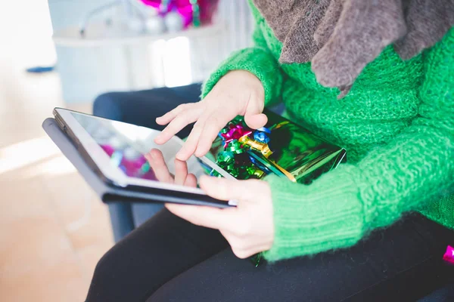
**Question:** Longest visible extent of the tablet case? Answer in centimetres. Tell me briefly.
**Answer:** The object referred to as the tablet case is roughly 21.3 centimetres long.

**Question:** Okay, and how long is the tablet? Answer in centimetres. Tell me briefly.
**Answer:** End to end, the tablet spans about 25.0 centimetres.

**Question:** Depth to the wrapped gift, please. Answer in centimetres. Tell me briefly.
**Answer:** The z-distance from the camera to the wrapped gift is 77.1 centimetres.

